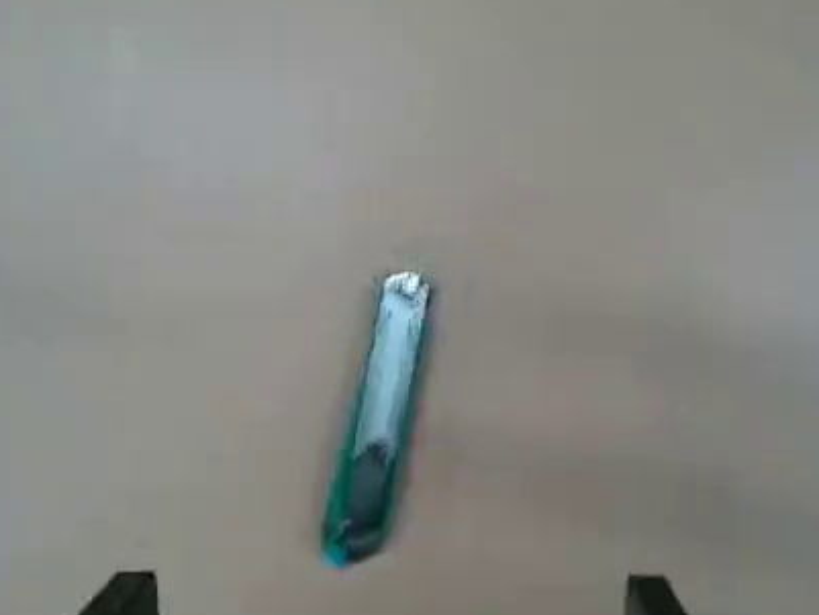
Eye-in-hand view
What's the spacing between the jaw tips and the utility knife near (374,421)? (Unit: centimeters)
~28.4 cm
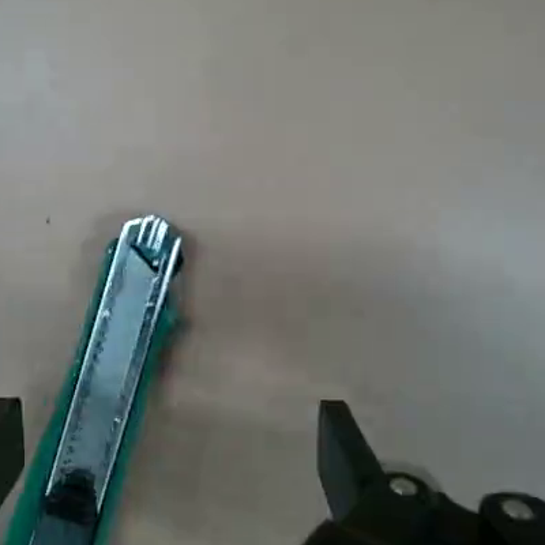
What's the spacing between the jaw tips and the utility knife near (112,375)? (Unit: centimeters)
~3.5 cm
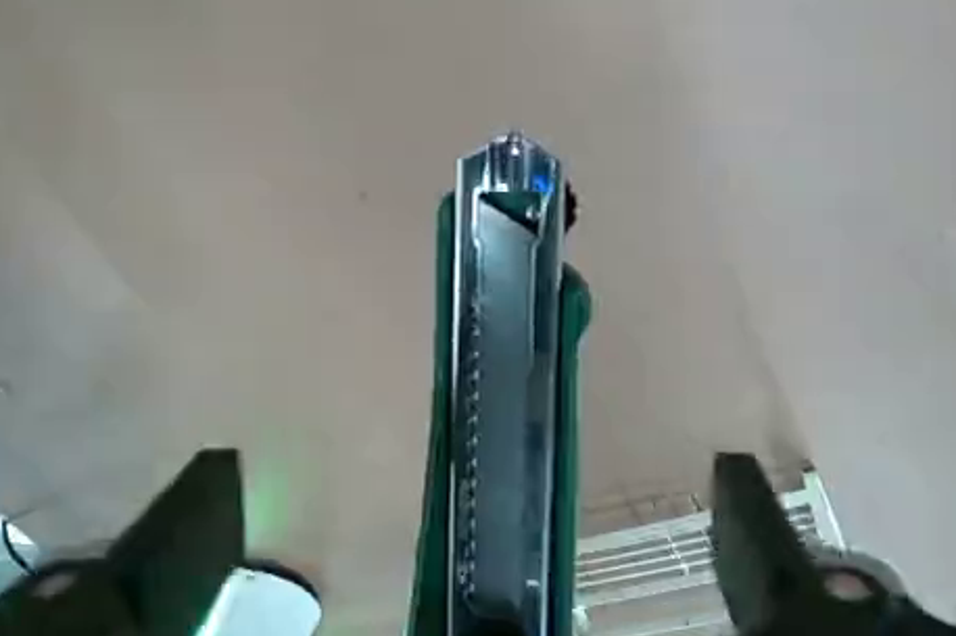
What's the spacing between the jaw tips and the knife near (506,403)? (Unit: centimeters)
~1.6 cm
